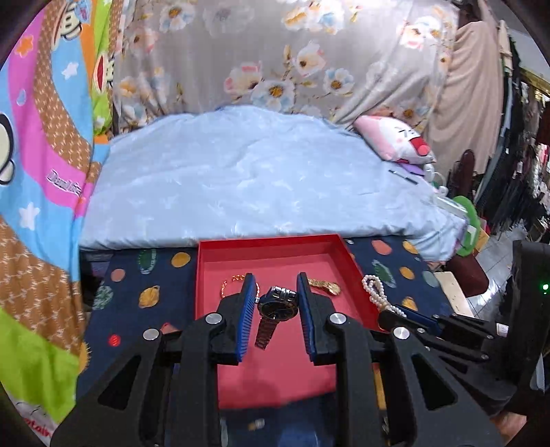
### what is distance of the light blue quilt at (258,179) to the camera
Roughly is fine.
Roughly 513mm.

### What's the depth to the red tray at (275,248)? Roughly is fine.
Roughly 355mm.

### Give me the depth of the dark-faced metal watch at (277,306). Roughly is fine.
Roughly 117mm.

### Need to know how much deeper point (297,153) is than point (238,399). Roughly is fine.
Roughly 512mm.

### How much farther than point (103,305) is point (329,99) from the camera? Roughly is fine.
Roughly 707mm.

### Of point (339,308) and point (359,341), which lies nearer to the camera?
Point (359,341).

